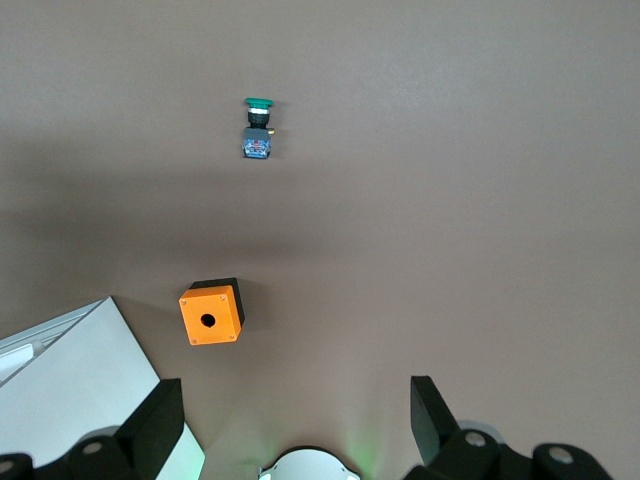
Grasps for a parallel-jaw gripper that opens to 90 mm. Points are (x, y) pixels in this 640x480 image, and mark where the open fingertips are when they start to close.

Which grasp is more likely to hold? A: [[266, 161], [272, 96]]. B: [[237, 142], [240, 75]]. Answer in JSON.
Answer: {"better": "A", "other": "misses"}

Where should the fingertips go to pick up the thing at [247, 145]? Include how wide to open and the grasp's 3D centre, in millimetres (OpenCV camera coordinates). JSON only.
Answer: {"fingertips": [[240, 126], [280, 131]], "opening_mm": 56, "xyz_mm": [-86, -157, 539]}

